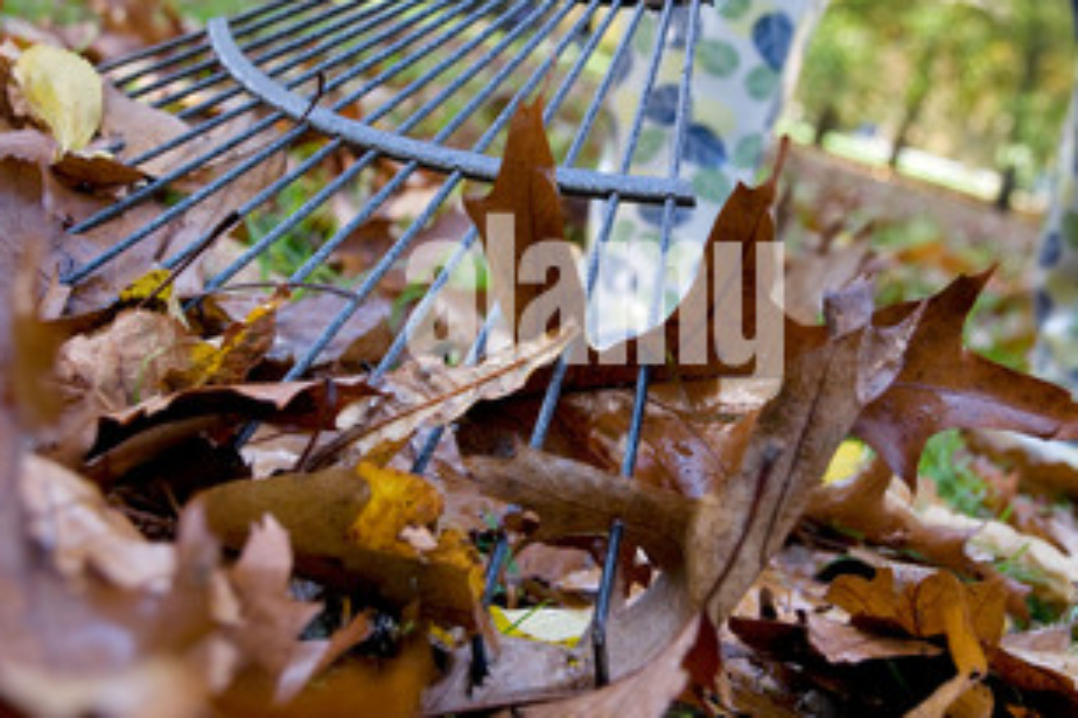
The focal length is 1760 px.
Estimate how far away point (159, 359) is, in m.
0.640
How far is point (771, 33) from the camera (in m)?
1.142
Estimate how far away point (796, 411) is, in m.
0.567
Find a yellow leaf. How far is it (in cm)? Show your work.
Location: (61, 92)
Edges: (33, 47), (89, 141)
Apparent size = sqrt((89 - 33)^2 + (141 - 47)^2) = 109 px
Real size ≈ 5.1 cm
Depth = focal length * real size / apparent size = 1760 * 5.1 / 109 = 82.3 cm
